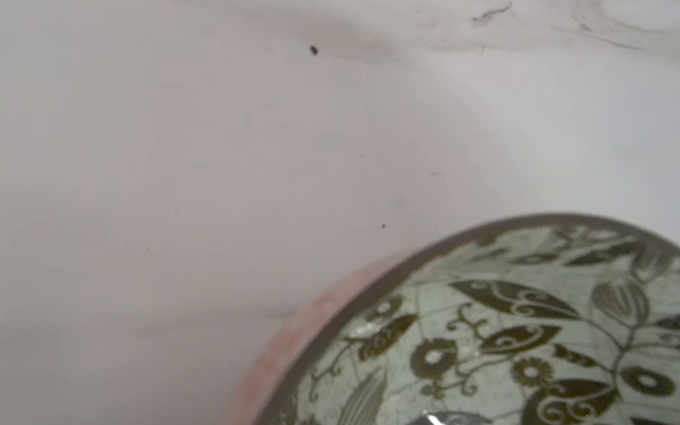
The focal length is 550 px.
**Question:** How far from the camera would you say point [388, 172] is? Tell me briefly.
**Answer:** Close to 169 mm.

**Question:** Tell me how far it is between point [129, 224] and point [53, 405]. Tell me briefly.
**Answer:** Straight line: 42 mm.

**Question:** If I'm looking through this camera, how far away is point [438, 46]? Tell me briefly.
**Answer:** The depth is 190 mm.

**Question:** From where this photo was taken, how far away is point [448, 124]? Tell me briefly.
**Answer:** Depth: 184 mm.

**Question:** Camera distance of point [386, 172]? Tell me briefly.
**Answer:** 169 mm, roughly.

**Question:** Can you tell how far point [129, 224] is from the camera? Tell me briefly.
**Answer:** Point [129, 224] sits about 127 mm away.

**Question:** How far does the camera sit from point [53, 405]? Tell me briefly.
**Answer:** It's 111 mm away.

